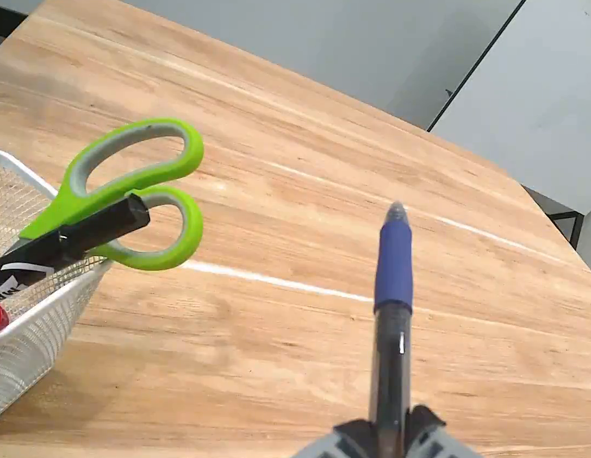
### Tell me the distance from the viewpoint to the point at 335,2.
213.6 cm

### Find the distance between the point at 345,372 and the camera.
44.1 cm

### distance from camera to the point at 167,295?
41.7 cm

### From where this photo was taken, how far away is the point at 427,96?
247.2 cm

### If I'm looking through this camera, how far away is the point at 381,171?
78.5 cm

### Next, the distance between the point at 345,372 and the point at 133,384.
17.6 cm

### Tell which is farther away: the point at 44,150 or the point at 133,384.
the point at 44,150

